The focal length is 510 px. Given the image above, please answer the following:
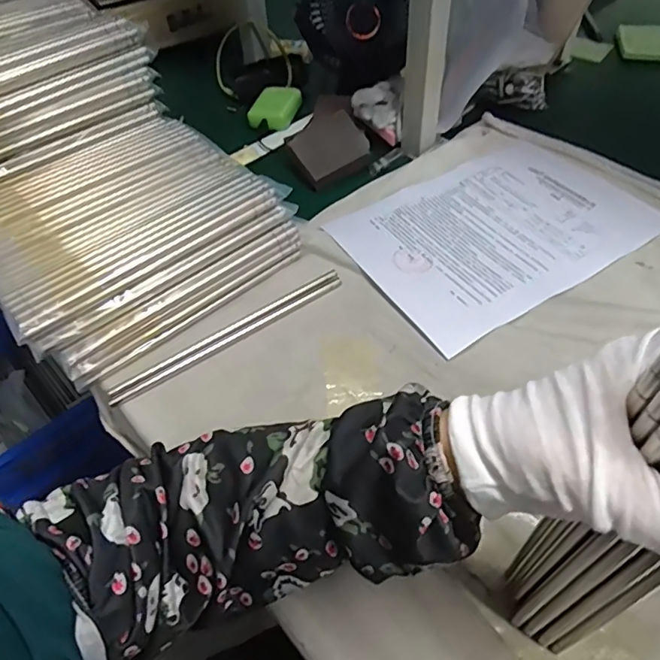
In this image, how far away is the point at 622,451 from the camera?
17.4 cm

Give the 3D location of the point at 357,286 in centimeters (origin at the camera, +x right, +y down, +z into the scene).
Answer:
(2.6, -4.2, 49.1)

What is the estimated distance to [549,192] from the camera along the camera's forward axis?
22.46 inches

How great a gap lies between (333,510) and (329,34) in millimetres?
623

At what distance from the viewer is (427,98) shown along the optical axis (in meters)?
0.572

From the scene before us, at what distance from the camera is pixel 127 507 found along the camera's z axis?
249mm

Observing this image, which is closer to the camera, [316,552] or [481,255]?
[316,552]

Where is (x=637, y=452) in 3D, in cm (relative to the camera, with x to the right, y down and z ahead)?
(10.3, 4.1, 17.3)

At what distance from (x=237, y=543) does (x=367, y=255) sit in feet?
1.079

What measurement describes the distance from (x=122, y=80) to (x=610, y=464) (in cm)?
54.0

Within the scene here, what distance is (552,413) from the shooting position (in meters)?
0.196

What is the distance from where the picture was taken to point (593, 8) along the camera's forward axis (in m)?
0.980

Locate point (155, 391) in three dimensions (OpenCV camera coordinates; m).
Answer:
(-0.146, 0.051, 0.430)

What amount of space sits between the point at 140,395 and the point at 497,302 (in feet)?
1.050

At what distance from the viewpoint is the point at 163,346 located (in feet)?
1.509

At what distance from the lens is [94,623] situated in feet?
0.713

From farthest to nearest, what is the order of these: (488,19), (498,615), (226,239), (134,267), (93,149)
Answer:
(488,19) → (93,149) → (226,239) → (134,267) → (498,615)

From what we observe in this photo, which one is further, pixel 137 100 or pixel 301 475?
pixel 137 100

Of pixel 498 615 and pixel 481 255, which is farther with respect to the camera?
pixel 481 255

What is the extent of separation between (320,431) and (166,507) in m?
0.085

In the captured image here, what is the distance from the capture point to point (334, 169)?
1.910 feet

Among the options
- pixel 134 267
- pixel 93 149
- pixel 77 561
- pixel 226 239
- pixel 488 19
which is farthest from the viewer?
pixel 488 19

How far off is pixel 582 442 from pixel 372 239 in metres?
0.371
